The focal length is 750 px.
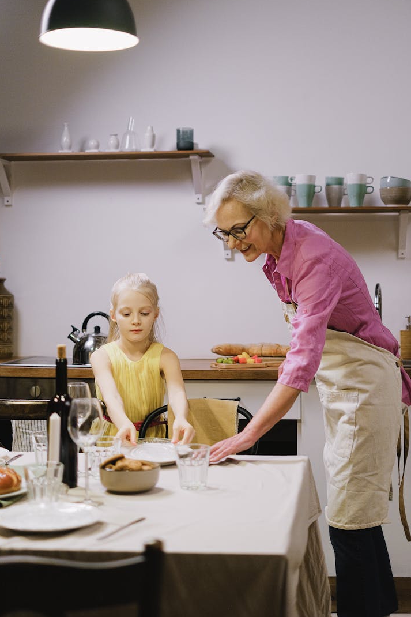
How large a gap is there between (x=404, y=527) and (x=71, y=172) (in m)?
2.21

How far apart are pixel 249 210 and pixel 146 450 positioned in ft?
2.24

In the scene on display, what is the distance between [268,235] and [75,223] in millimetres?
1756

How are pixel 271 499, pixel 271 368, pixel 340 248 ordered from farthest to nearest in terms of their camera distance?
pixel 271 368, pixel 340 248, pixel 271 499

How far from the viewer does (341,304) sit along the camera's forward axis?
80.5 inches

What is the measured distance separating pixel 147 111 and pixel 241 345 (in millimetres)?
1190

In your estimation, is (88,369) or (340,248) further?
(88,369)

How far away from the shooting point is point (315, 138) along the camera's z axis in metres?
3.43

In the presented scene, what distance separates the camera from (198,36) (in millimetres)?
3475

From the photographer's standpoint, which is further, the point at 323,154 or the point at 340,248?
the point at 323,154

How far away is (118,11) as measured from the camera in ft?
6.22

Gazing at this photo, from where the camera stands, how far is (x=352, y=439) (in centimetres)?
206

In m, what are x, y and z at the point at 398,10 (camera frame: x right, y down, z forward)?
(0.87, -1.34, 3.36)

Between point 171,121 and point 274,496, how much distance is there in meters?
2.36

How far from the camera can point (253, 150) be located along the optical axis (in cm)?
346

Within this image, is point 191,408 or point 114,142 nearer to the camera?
point 191,408

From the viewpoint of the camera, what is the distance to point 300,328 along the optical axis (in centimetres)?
189

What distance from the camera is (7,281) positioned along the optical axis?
3622 millimetres

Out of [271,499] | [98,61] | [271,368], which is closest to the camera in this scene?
[271,499]

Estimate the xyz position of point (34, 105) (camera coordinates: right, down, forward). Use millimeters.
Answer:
(-827, -982, 3599)

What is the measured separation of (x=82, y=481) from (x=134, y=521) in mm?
363

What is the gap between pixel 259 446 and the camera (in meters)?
3.13

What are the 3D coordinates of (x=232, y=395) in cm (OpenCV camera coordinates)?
(11, 35, 301)
